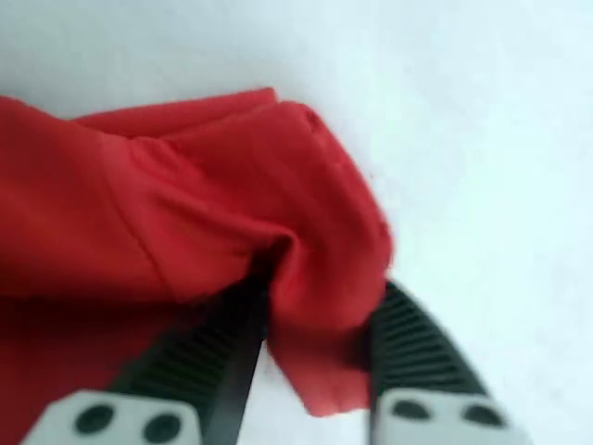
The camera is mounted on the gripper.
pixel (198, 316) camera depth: 10.6 centimeters
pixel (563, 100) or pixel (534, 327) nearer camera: pixel (563, 100)
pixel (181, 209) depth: 11.1 centimeters
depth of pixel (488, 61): 10.0 centimeters
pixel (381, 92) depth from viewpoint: 10.4 centimeters
